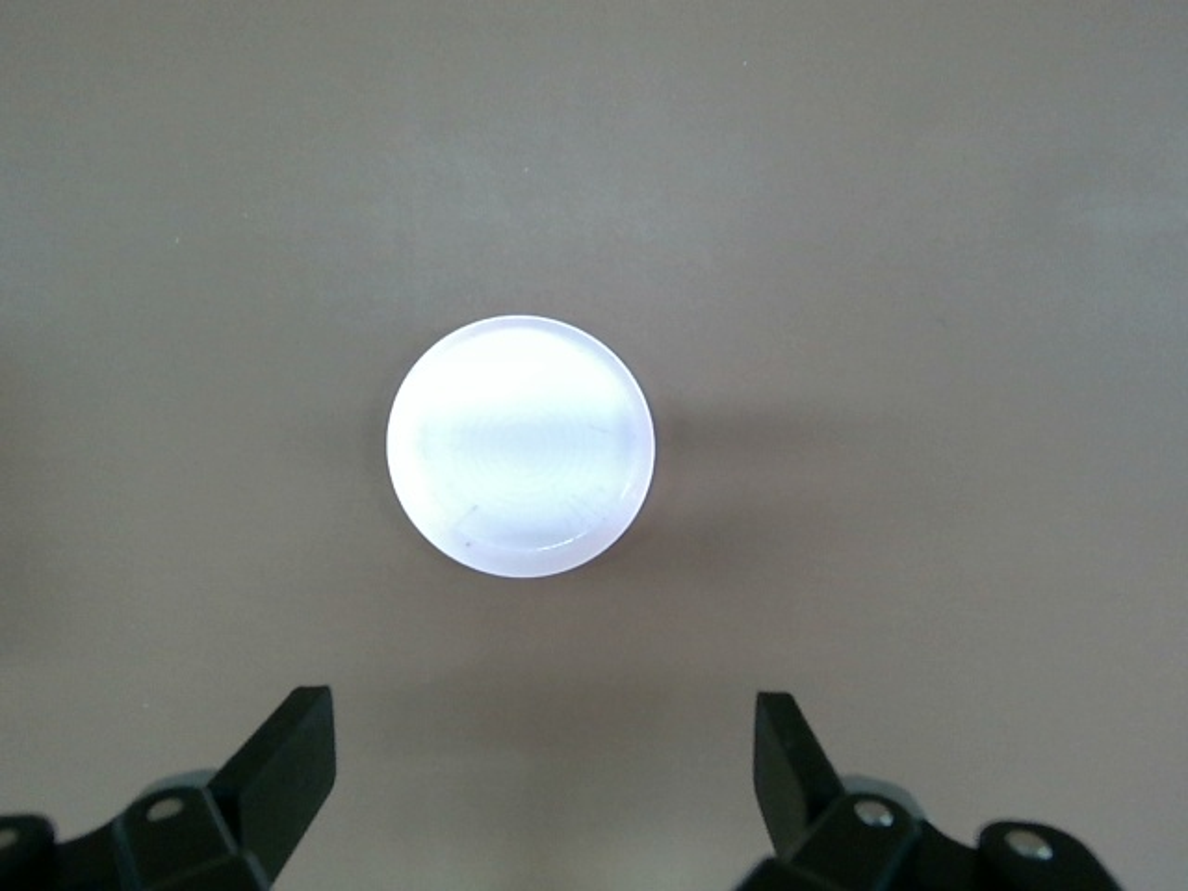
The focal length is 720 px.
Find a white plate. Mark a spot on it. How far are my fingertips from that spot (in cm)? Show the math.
Where the fingertips would meet: at (551, 710), depth ≈ 16.4 cm
White plate: at (518, 446), depth ≈ 51.2 cm
Forward = object depth − fingertip depth = 51.2 − 16.4 = 34.8 cm
Right of the fingertips ≈ -4.6 cm
Down from the fingertips ≈ -6.1 cm
Straight-line distance = √(forward² + right² + down²) = √(34.8² + (-4.6)² + (-6.1)²) = 35.6 cm
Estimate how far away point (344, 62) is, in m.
0.465
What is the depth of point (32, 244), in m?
0.481
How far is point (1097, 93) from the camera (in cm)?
47.9
